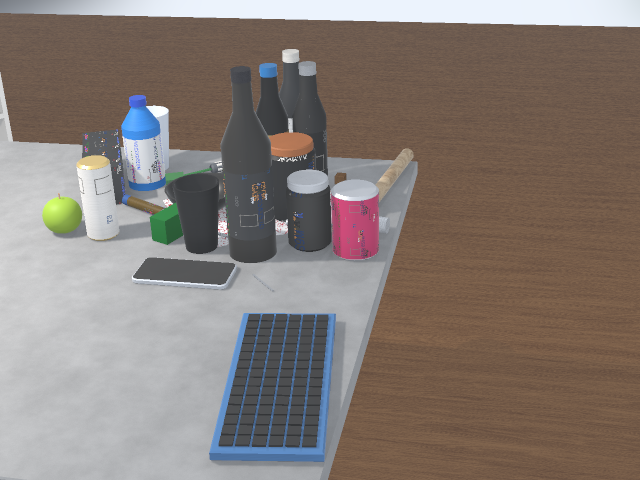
Find the depth of the point at (113, 139). Give it in m. Roughly is fine.
1.8
Work out how far the keyboard near (277, 389) is from the camera's viewpoint. Give it in m. Roughly is fine.
1.2
The point at (421, 285) — depth? Give it in m. Roughly is fine.
3.1
Ranking the point at (387, 348) and the bottle near (247, 177) by distance from the camera, which comes out farther?
point at (387, 348)
Could you estimate how far the can near (98, 197) is from the camera? Give it in m. Roughly is fine.
1.6
